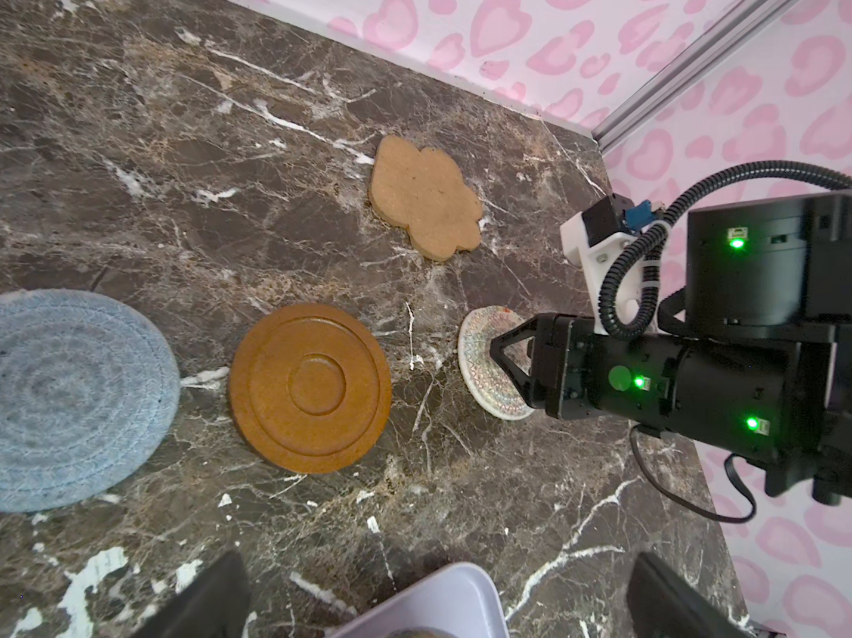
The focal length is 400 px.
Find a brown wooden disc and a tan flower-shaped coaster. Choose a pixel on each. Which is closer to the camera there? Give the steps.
Brown wooden disc: at (308, 387), depth ≈ 27.1 cm
Tan flower-shaped coaster: at (423, 199), depth ≈ 37.9 cm
Compare the depths: 27.1 < 37.9
Closer to the camera: brown wooden disc
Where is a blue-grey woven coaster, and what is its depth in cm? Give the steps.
Location: (30, 402)
Edge pixels: (8, 293), (49, 507)
Size in the image = √((49 − 8)² + (507 − 293)²) = 218 px
Actual size ≈ 10.3 cm
Distance from the camera = focal length × actual size ÷ size in the image = 400 × 10.3 ÷ 218 = 18.9 cm
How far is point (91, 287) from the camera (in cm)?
22.7
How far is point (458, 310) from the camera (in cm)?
37.3
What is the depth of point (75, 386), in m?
0.207
